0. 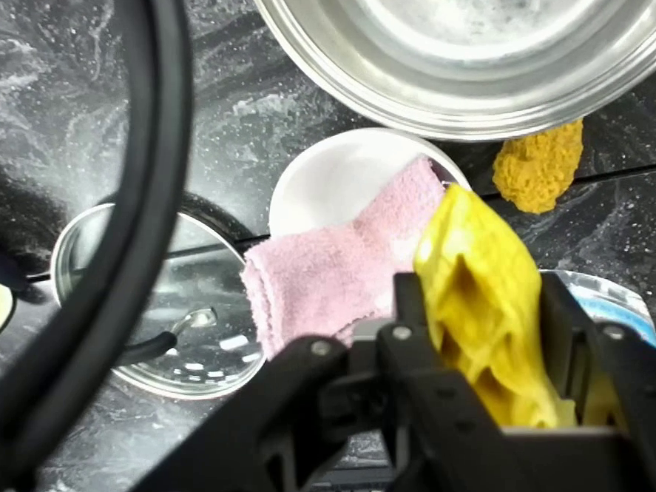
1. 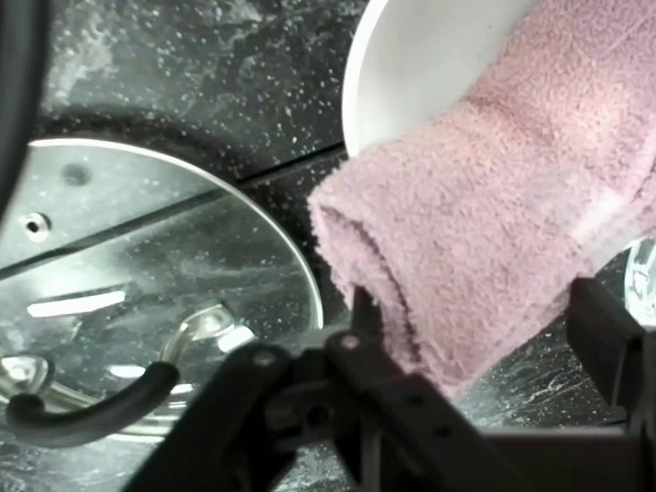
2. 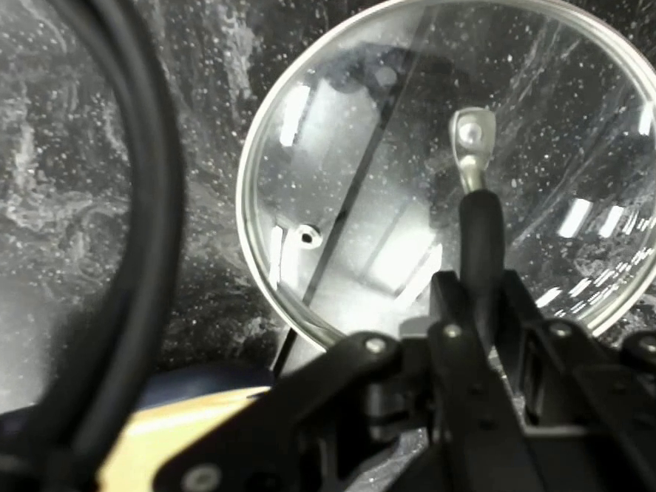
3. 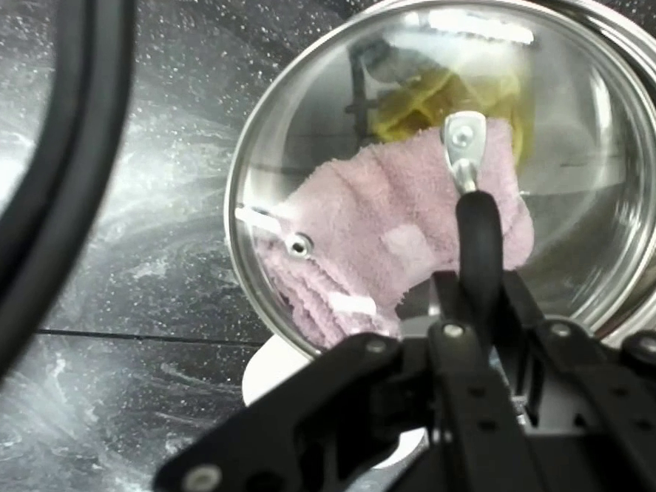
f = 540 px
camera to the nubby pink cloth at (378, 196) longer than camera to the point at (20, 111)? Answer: No.
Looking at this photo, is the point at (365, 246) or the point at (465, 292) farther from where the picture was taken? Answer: The point at (365, 246).
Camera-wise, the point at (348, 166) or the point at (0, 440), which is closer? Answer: The point at (348, 166).
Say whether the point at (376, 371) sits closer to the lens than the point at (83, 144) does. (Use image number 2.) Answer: Yes.
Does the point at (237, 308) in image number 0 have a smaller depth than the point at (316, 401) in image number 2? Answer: No.
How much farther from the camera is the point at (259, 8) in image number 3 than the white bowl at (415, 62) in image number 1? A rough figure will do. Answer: 0.11 m.
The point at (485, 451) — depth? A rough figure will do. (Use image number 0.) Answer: 0.08 m.
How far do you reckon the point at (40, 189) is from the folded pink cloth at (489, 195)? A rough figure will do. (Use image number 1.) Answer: 0.17 m.
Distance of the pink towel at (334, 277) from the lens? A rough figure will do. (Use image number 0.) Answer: 0.31 m.
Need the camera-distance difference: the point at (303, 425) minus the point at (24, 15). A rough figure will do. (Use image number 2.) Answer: -0.12 m.
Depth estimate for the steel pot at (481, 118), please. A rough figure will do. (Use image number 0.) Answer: 0.21 m.
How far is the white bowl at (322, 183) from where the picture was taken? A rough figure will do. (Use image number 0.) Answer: 0.32 m.
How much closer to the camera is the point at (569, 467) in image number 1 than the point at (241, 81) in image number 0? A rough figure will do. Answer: 0.24 m.
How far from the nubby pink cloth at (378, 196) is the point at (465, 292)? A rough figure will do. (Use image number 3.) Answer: 0.07 m.
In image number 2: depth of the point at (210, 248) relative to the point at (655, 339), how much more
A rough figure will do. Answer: 0.15 m.
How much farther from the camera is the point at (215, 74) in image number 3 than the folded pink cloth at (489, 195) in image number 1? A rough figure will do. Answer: 0.15 m.
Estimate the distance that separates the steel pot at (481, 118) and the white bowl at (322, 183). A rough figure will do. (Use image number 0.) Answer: 0.13 m.
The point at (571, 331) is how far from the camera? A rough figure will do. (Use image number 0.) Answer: 0.13 m.
